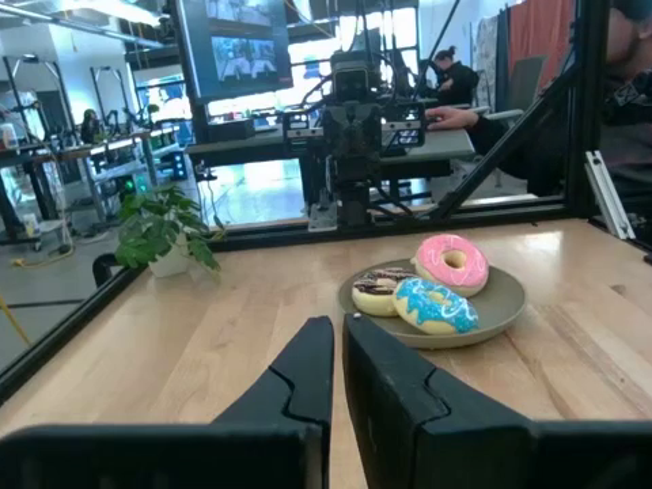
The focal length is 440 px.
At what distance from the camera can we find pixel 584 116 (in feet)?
2.178

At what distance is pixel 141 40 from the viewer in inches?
166.44

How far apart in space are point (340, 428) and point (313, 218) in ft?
1.615

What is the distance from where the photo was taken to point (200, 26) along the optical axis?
1.061m

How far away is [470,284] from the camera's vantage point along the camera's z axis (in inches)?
18.56

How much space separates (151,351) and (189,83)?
82.0 centimetres

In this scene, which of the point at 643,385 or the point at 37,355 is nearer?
the point at 643,385

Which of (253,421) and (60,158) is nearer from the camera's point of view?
(253,421)

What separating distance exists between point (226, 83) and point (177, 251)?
0.700m

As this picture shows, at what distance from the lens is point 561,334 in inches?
16.28

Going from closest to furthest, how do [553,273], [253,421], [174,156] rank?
[253,421], [553,273], [174,156]

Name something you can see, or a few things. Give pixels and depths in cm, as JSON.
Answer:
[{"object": "grey plate", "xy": [510, 302], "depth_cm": 45.1}]

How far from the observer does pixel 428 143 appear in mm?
1189

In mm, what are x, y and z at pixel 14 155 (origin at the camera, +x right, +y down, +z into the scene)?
(-2272, -650, 3018)

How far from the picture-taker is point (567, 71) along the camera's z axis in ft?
2.166

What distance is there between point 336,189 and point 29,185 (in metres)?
3.552

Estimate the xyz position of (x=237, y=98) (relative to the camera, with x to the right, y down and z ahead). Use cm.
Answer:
(-24.8, -40.5, 120.6)

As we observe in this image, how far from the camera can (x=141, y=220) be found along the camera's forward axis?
2.017 feet
